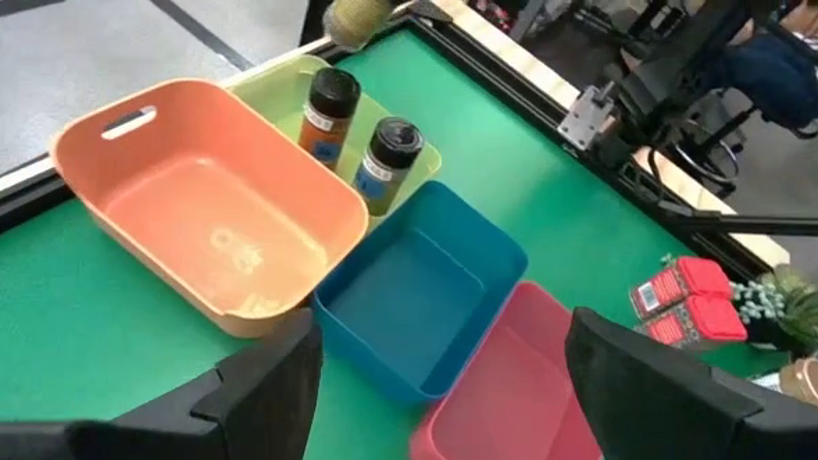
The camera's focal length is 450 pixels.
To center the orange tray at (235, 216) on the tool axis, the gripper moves 16.4 centimetres to the left and 5.2 centimetres down.
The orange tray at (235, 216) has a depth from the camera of 41.3 centimetres.
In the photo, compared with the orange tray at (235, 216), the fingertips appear lower.
